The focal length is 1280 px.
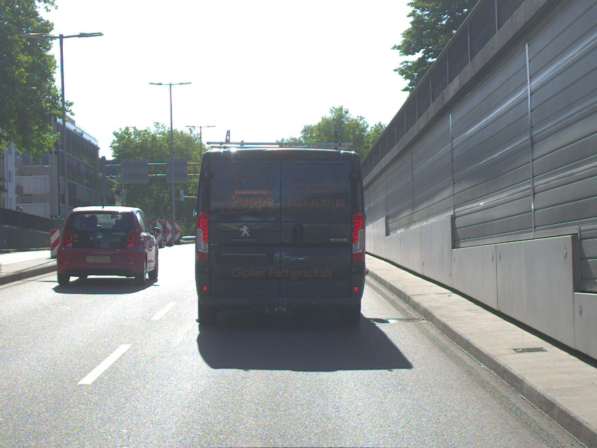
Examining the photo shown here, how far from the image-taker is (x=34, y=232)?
69.9 meters

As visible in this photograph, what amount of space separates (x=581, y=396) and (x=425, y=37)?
58.3 m

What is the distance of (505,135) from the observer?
15325 mm

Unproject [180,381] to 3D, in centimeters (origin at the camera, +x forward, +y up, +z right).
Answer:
(1101, -135, -102)

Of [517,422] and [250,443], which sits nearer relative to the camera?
[250,443]

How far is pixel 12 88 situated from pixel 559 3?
58.8m

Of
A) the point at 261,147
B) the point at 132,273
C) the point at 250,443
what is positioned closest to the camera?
the point at 250,443

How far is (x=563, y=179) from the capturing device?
476 inches

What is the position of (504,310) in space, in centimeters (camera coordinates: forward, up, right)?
(1533, -103, 247)

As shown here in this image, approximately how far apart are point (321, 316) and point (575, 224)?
444cm

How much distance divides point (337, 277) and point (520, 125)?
268 cm

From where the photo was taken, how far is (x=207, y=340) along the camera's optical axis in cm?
1435

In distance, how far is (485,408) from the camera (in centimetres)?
964

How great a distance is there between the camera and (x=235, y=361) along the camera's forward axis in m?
12.4

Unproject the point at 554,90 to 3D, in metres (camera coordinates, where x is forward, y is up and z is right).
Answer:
(12.34, 1.28, 2.47)

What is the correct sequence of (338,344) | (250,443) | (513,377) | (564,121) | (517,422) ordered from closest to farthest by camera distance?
(250,443) → (517,422) → (513,377) → (564,121) → (338,344)

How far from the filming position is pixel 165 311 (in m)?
18.3

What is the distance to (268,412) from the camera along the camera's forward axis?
9.37 m

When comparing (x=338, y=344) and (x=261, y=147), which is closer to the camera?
(x=338, y=344)

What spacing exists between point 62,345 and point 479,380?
4.81 m

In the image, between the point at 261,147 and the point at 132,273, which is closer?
the point at 261,147

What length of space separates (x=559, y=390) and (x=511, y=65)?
19.6ft

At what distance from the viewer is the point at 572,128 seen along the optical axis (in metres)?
11.6
